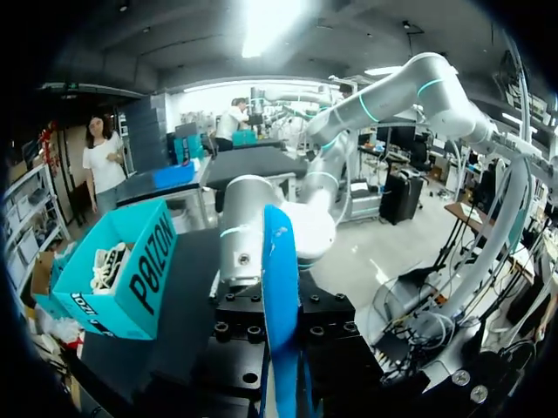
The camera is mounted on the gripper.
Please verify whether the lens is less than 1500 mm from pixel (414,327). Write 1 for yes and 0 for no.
1
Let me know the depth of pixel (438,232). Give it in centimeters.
179.3 cm
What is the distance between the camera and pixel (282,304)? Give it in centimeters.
7.4 cm
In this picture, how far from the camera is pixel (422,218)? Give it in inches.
82.6 in
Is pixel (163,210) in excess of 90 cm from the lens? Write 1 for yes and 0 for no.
0
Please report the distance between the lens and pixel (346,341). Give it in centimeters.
6.1 cm
